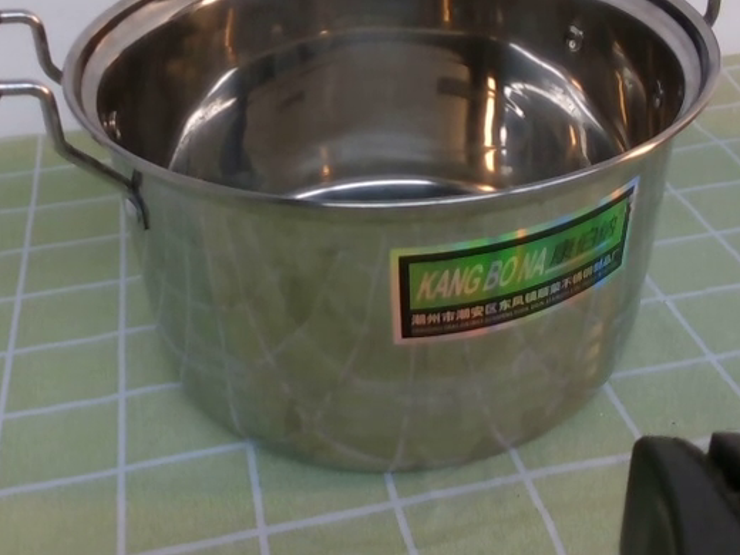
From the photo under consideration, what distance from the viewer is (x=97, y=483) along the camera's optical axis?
0.318 metres

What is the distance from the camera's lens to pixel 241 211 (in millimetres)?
245

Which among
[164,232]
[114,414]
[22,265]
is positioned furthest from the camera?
[22,265]

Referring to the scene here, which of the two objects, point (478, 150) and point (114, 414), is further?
point (478, 150)

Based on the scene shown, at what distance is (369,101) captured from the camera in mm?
445

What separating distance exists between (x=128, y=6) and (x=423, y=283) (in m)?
0.190

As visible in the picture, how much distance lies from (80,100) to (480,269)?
0.477 ft

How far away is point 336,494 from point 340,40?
227 millimetres

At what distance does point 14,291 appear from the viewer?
41.4cm

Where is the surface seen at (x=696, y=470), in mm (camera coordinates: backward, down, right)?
(-99, 22, 37)

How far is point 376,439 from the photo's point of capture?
0.303m

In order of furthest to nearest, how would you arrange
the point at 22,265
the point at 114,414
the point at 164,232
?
the point at 22,265
the point at 114,414
the point at 164,232

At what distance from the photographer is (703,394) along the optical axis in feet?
1.138

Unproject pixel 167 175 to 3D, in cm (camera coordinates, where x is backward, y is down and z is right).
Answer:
(-25.1, -3.0, -5.9)

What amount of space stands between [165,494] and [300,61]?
0.220 m

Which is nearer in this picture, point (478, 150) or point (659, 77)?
point (659, 77)

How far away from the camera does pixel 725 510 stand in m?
0.090

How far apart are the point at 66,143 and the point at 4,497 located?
0.137m

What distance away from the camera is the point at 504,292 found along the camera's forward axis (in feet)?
0.870

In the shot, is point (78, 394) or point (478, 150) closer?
point (78, 394)

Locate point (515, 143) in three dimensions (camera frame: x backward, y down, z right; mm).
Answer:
(-431, -67, 73)

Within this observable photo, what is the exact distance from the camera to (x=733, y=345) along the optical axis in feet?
1.210

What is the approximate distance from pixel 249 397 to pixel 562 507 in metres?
0.117
